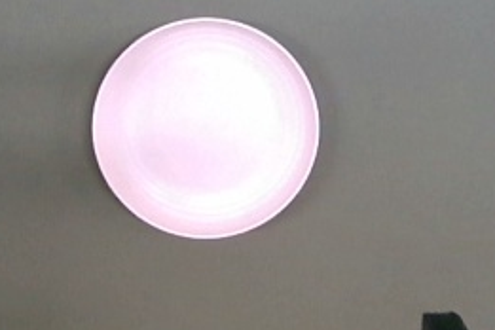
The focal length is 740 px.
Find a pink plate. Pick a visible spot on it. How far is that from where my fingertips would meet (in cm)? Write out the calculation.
Where the fingertips would meet: pixel (206, 329), depth: about 16.4 cm
Pink plate: pixel (205, 107), depth: about 64.9 cm
Ahead = object depth - fingertip depth = 64.9 - 16.4 = 48.5 cm
Right of the fingertips: about -3.2 cm
Down from the fingertips: about -2.0 cm
Total distance = sqrt(ahead^2 + right^2 + down^2) = sqrt(48.5^2 + (-3.2)^2 + (-2.0)^2) = 48.6 cm
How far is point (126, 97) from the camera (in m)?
0.640
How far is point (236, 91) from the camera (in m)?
0.648
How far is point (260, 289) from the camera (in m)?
0.684
